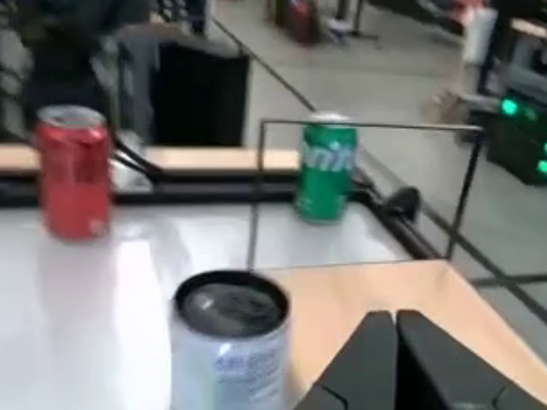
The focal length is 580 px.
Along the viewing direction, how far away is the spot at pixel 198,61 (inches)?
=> It's roughly 111.4 inches from the lens.
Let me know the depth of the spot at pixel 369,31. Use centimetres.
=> Somewhere near 597.5 centimetres.
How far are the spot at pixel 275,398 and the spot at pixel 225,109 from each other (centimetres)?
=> About 266.3 centimetres, straight-line.
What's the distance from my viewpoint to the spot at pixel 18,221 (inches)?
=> It's about 25.2 inches away.
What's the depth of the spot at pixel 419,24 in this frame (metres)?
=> Its depth is about 5.861 metres.
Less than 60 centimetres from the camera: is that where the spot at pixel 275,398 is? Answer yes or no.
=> yes
